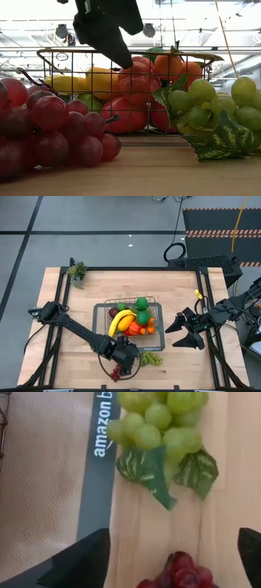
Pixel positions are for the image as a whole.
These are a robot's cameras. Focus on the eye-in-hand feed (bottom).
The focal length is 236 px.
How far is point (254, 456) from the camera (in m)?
0.21
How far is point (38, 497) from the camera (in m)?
0.19
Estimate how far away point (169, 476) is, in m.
0.15
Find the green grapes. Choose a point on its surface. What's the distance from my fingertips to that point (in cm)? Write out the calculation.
Where the fingertips would meet: at (173, 540), depth: about 11.0 cm
Green grapes: at (164, 409), depth: about 15.6 cm
Forward = object depth - fingertip depth = 15.6 - 11.0 = 4.6 cm
Right of the fingertips: about -0.1 cm
Down from the fingertips: about -7.8 cm
Total distance = sqrt(forward^2 + right^2 + down^2) = sqrt(4.6^2 + (-0.1)^2 + (-7.8)^2) = 9.1 cm
